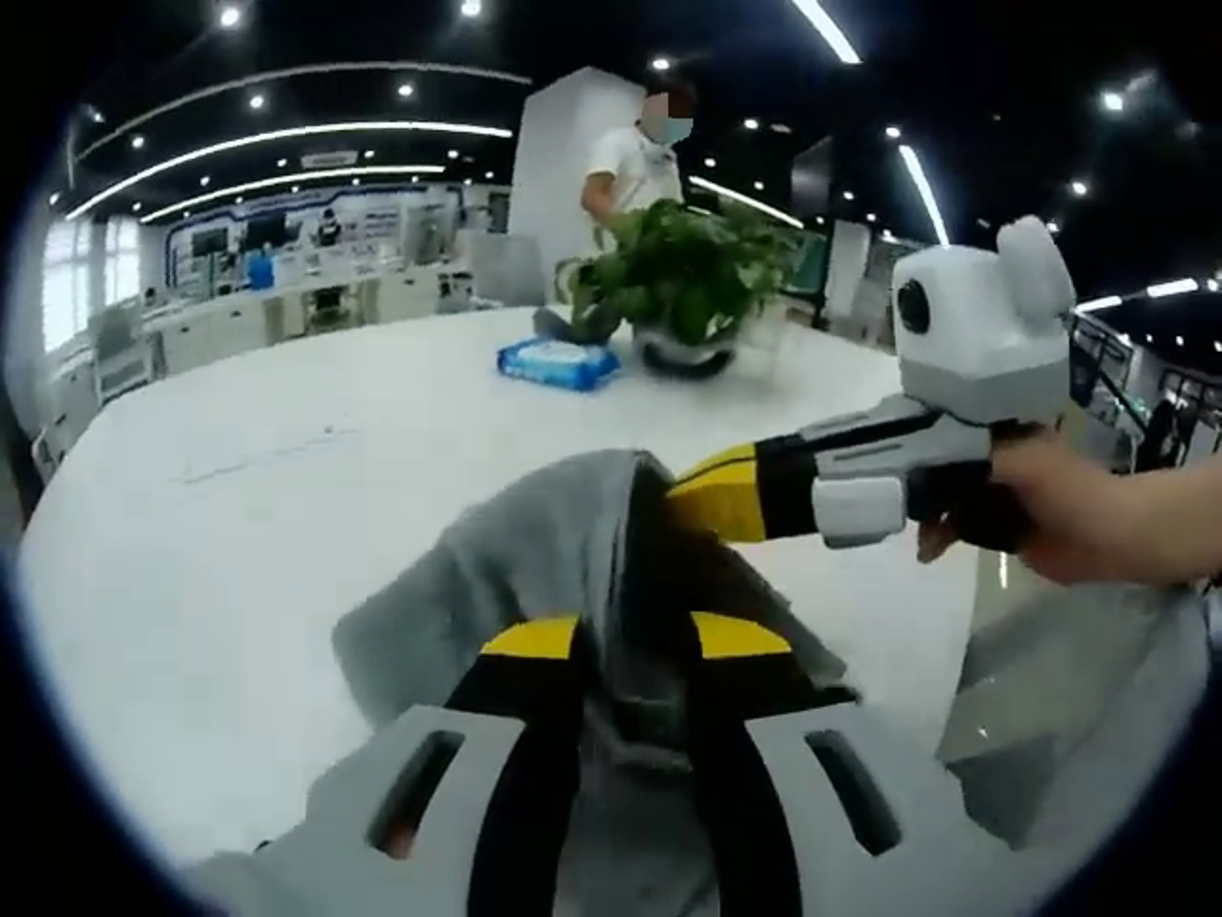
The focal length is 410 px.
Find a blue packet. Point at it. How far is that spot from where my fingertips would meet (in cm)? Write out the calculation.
Where the fingertips would meet: at (619, 602), depth: about 12.4 cm
Blue packet: at (575, 367), depth: about 55.6 cm
Forward = object depth - fingertip depth = 55.6 - 12.4 = 43.2 cm
Right of the fingertips: about -6.9 cm
Down from the fingertips: about -16.0 cm
Total distance = sqrt(forward^2 + right^2 + down^2) = sqrt(43.2^2 + (-6.9)^2 + (-16.0)^2) = 46.6 cm
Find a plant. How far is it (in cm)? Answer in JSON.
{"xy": [684, 272], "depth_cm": 55.7}
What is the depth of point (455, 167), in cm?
441.7
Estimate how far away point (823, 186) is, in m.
1.47
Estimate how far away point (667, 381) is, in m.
0.65
